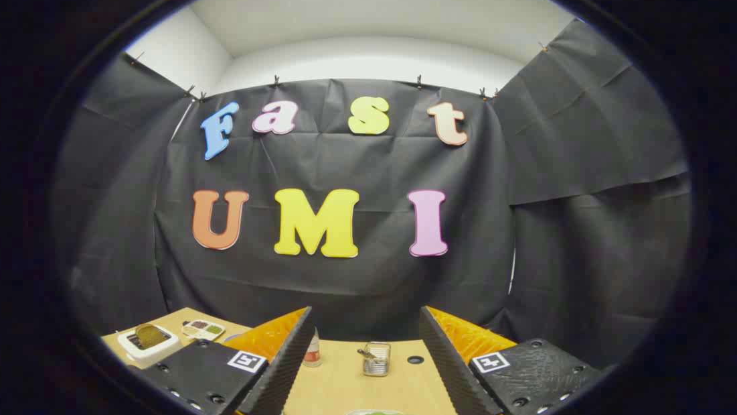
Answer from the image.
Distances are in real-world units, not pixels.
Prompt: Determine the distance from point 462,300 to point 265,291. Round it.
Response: ~89cm

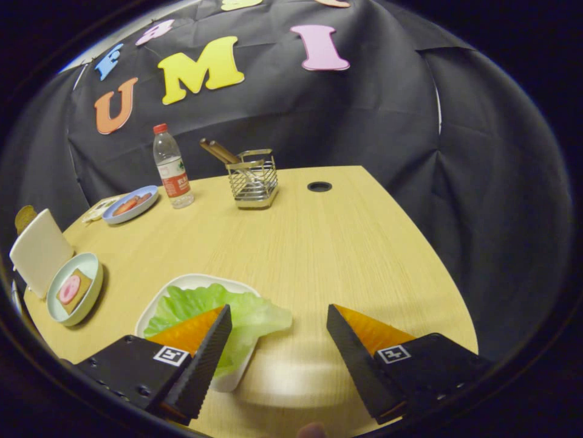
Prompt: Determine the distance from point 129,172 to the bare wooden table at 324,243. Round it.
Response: ~97cm

